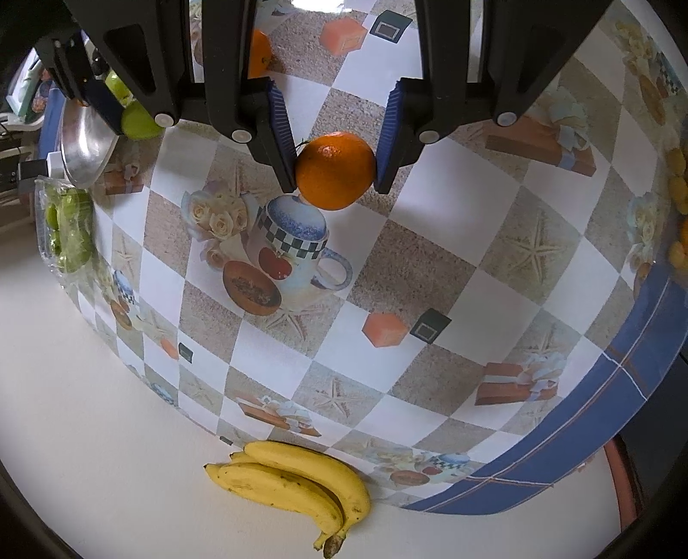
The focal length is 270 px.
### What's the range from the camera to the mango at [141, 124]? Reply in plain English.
The mango at [141, 124] sits about 137 millimetres away.

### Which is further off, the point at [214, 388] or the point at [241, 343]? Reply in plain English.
The point at [214, 388], by depth.

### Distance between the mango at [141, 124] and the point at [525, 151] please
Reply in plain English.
The distance is about 266 millimetres.

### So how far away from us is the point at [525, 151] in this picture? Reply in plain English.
About 126 millimetres from the camera.

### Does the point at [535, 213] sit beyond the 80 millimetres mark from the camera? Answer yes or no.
yes

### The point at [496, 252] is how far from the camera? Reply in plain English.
149 millimetres or so.

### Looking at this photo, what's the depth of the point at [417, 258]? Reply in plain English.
Estimated at 162 millimetres.

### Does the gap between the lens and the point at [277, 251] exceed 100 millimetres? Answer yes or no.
yes

